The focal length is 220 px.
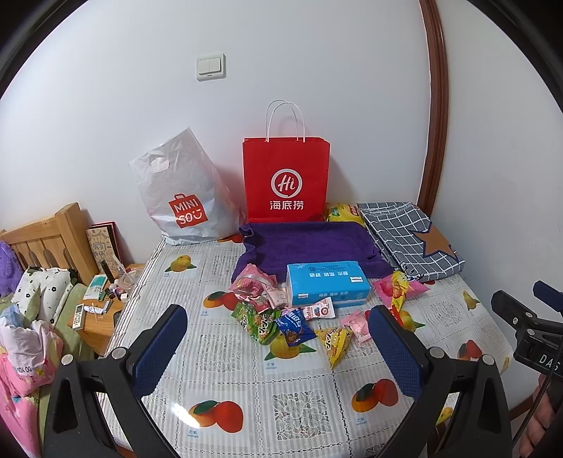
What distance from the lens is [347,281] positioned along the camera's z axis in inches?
15.50

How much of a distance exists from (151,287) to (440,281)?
74.0 centimetres

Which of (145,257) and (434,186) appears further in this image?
(145,257)

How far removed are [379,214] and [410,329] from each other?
41.4 cm

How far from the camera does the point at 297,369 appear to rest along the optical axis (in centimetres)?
30.3

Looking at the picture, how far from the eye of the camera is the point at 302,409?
0.808 feet

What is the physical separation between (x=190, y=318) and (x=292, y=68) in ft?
2.333

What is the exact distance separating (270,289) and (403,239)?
438mm

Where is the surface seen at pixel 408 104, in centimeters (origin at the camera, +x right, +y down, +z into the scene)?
(46.3, -50.2, 54.5)

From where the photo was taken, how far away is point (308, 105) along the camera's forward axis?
55.6 cm

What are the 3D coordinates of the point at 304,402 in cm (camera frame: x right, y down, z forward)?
(3.9, 23.2, 25.6)

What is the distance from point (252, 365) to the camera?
30.8 centimetres

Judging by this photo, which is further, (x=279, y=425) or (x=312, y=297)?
(x=312, y=297)

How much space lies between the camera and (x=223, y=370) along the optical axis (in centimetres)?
29.9

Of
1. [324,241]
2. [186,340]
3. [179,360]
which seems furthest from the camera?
[324,241]

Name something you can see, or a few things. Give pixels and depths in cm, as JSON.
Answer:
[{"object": "snacks", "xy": [284, 319], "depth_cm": 35.8}, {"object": "tissue box", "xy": [325, 283], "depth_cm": 39.1}, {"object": "slick tablecloth", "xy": [299, 398], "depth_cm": 26.2}]

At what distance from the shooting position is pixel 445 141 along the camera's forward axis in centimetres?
55.7

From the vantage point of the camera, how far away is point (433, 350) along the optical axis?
2.43 inches
